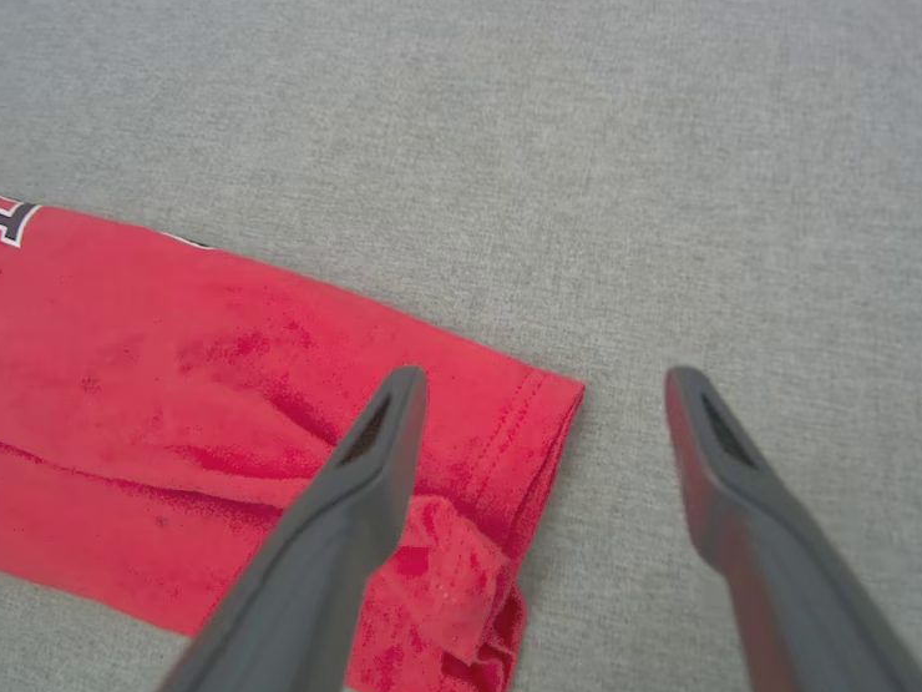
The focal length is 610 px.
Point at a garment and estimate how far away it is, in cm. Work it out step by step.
Location: (118, 379)
Edge pixels: (60, 589), (183, 240)
Size in pixels = √((183 − 60)² + (589 − 240)²) = 370 px
True size ≈ 13.0 cm
Depth = focal length × true size ÷ size in pixels = 610 × 13.0 ÷ 370 = 21.4 cm
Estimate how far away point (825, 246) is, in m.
0.215
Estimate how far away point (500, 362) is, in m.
0.201
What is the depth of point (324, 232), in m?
0.238
